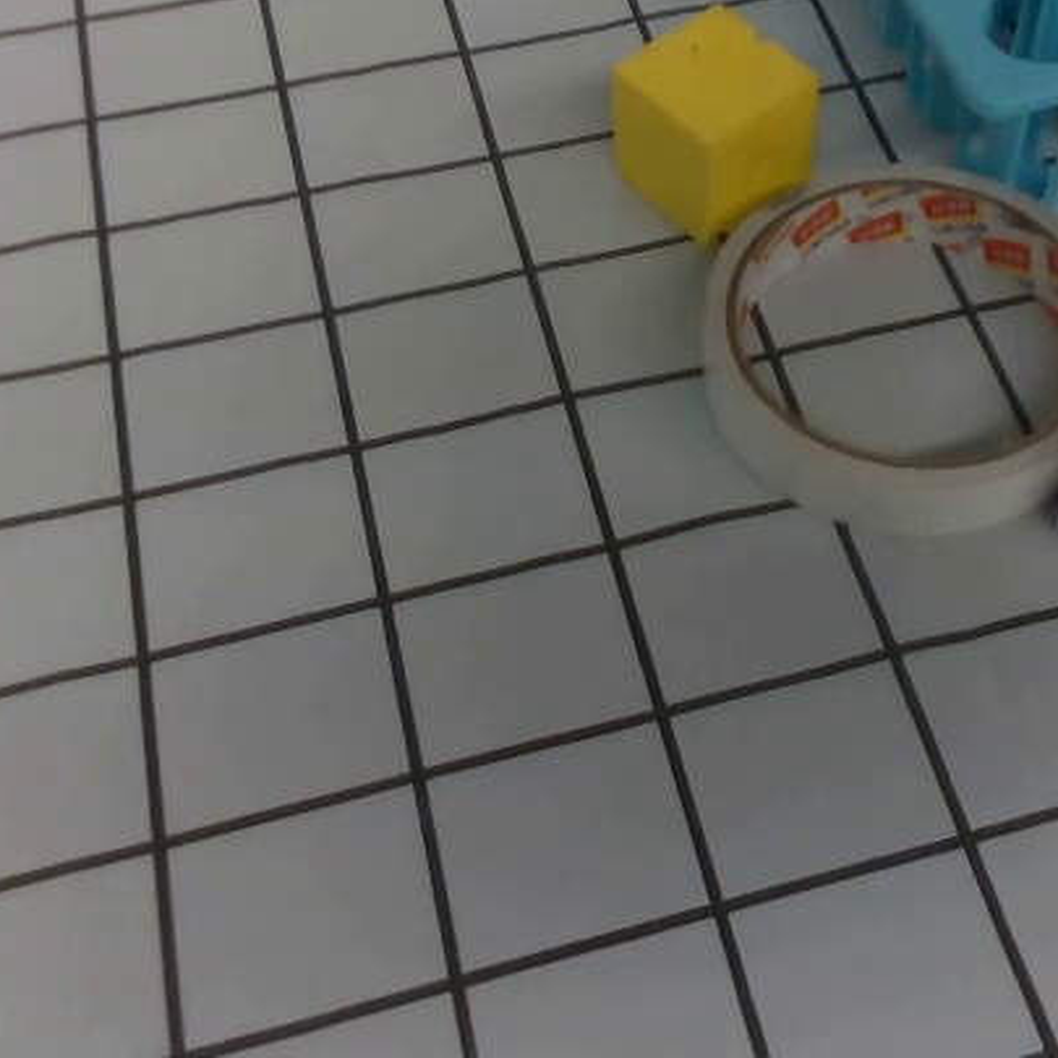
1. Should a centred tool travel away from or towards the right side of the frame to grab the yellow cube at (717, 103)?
Towards
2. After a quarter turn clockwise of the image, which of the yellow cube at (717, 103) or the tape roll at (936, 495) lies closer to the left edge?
The tape roll
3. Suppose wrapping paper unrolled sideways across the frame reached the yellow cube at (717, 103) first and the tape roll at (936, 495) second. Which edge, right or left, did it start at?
Left
